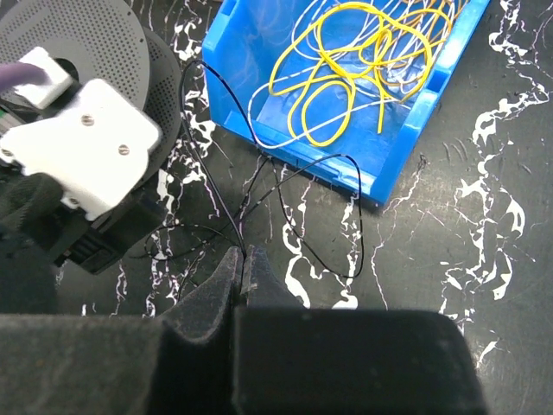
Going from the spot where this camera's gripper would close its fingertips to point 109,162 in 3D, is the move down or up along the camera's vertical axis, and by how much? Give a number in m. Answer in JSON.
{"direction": "up", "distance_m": 0.040}

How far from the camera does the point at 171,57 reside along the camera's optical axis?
0.379 m

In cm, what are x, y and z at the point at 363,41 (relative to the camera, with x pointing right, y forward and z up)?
(7.6, 33.1, 14.6)

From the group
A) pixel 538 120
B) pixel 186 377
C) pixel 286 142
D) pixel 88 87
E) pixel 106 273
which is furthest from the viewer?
pixel 106 273

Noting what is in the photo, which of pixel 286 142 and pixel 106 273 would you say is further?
pixel 106 273

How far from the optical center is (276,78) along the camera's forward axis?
0.344m

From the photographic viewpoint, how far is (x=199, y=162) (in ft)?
1.190

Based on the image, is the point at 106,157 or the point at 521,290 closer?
the point at 106,157

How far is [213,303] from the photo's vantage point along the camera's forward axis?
8.7 centimetres

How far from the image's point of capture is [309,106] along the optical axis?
0.337 meters

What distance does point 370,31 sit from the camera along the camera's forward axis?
33.0cm

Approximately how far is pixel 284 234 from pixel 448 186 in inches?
5.58

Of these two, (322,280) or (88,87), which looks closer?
(88,87)

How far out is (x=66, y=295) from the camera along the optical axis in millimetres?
384

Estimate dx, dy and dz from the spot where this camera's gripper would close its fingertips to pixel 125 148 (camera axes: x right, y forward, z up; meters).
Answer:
(-0.060, 0.028, 0.047)

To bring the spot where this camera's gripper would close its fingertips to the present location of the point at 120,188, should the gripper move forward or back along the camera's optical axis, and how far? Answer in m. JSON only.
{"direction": "forward", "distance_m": 0.027}

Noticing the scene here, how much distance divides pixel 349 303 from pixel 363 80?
191 mm

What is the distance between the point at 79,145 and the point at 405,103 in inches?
9.94

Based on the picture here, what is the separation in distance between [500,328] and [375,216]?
127 mm

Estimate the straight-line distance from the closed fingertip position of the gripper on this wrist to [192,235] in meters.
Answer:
0.219

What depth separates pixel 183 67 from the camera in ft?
1.240

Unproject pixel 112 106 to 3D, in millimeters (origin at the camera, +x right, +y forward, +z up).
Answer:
(-76, 171, 47)

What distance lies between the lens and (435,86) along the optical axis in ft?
0.696

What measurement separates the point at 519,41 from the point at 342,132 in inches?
6.19

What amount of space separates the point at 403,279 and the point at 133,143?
0.772 feet

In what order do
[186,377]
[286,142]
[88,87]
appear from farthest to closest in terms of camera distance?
1. [286,142]
2. [88,87]
3. [186,377]

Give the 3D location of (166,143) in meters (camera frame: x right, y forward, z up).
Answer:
(-0.110, 0.370, 0.063)
